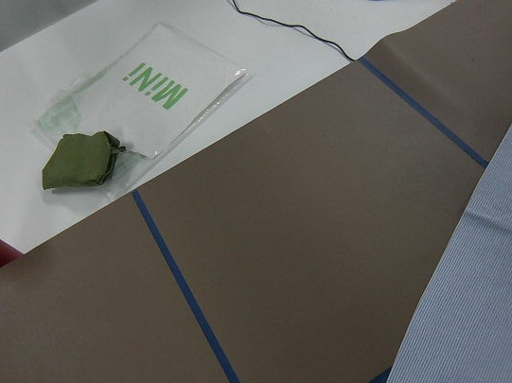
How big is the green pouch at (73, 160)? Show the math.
Physical size ≈ 12.5 cm
Edges: (48, 162), (116, 157)
Size in the image = √((116 - 48)² + (162 - 157)²) = 68 px
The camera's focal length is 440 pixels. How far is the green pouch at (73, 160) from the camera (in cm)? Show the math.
Depth = focal length · physical size / size in the image = 440 · 12.5 / 68 = 80.9 cm
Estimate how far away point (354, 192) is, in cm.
57.4
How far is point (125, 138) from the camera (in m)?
0.832
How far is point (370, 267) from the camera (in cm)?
52.1
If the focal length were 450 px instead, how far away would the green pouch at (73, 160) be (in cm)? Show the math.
Depth = focal length · physical size / size in the image = 450 · 12.5 / 68 = 82.7 cm
